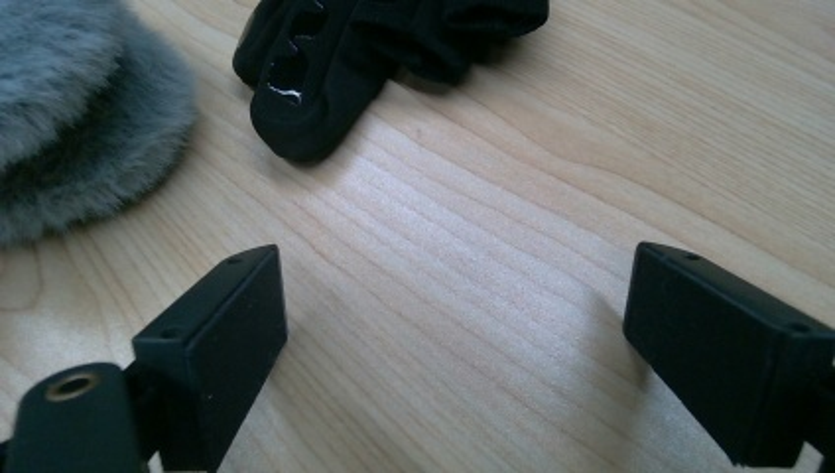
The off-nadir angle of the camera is 28°.
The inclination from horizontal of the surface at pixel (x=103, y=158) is 21°.
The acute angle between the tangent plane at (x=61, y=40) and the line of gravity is 69°.
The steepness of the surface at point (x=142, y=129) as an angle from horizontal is 24°.
